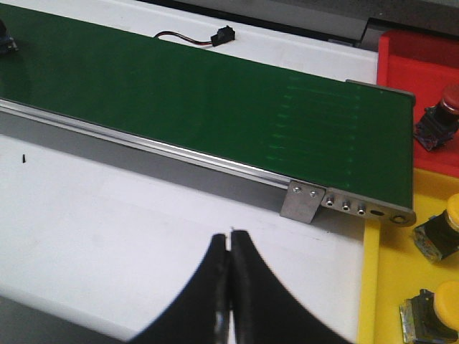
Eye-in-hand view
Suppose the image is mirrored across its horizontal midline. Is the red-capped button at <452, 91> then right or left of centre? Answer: Right.
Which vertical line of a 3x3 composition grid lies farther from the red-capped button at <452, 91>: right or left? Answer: Left.
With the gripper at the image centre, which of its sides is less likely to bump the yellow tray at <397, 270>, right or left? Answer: Left.
